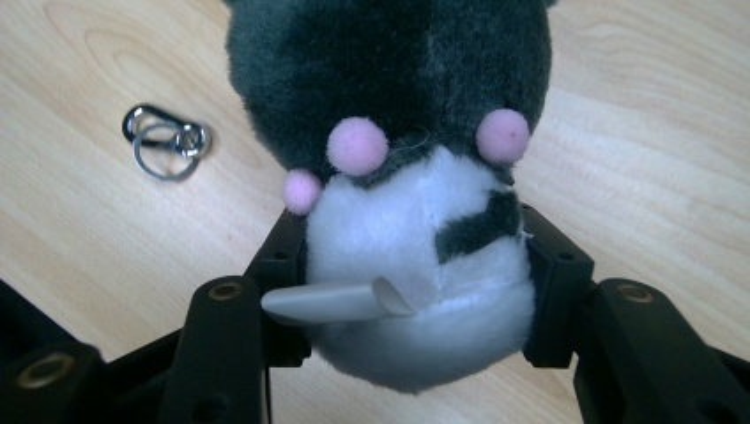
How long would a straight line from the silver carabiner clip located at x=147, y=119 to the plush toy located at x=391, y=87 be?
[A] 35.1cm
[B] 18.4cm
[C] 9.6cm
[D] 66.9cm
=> B
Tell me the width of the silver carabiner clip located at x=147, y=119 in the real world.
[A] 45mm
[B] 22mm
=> A
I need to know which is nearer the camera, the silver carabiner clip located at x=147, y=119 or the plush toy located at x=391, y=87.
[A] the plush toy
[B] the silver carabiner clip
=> A
